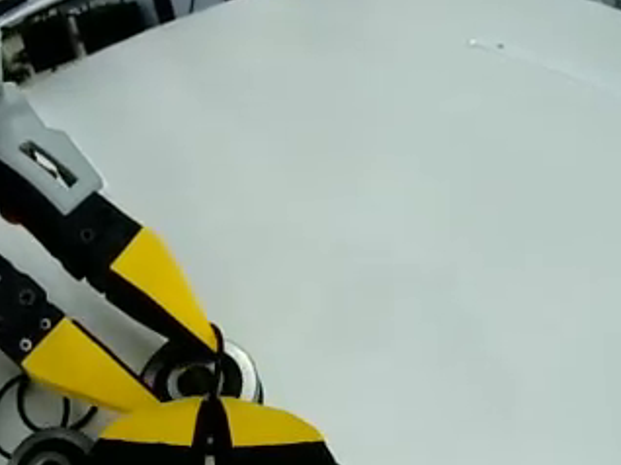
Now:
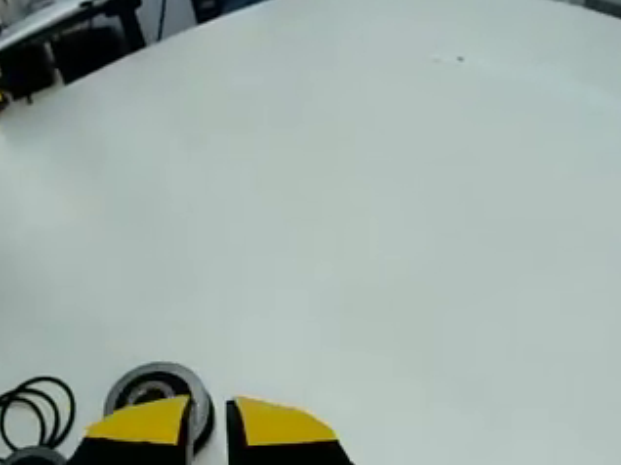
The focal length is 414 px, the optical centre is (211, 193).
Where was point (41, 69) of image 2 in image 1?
[65, 42]
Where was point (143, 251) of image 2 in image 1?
[174, 226]
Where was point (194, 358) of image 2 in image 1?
[228, 341]
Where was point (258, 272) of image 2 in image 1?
[296, 253]
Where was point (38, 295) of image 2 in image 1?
hidden
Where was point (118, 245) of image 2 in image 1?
[147, 219]
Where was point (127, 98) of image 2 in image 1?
[157, 71]
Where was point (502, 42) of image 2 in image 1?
[537, 37]
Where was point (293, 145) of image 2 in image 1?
[331, 125]
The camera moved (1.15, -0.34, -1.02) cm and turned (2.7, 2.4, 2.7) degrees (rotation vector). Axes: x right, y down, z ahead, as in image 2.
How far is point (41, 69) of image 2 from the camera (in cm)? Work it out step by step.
Same point in image 1: (65, 42)
Lens distortion: too large to triangulate
Estimated depth ≈ 285.4 cm
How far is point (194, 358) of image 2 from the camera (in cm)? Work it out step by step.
Same point in image 1: (228, 341)
Lens distortion: too large to triangulate
Estimated depth ≈ 17.9 cm
